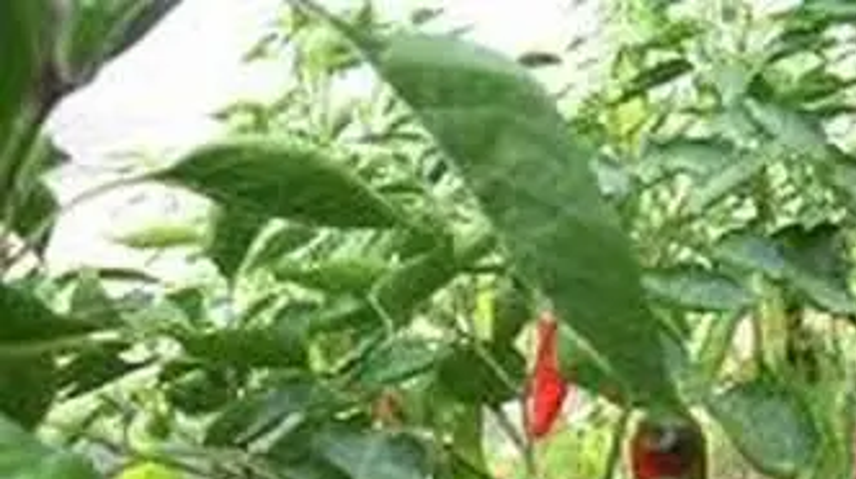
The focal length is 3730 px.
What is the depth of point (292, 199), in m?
1.124
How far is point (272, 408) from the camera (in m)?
1.490
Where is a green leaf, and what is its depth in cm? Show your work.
Position in the image: (535, 194)
Endpoints: (416, 34), (674, 400)
Size in the image = √((674 - 416)² + (400 - 34)²) = 448 px
Real size ≈ 12.0 cm
Depth = focal length × real size / size in the image = 3730 × 12.0 / 448 = 99.9 cm
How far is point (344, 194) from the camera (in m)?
1.128
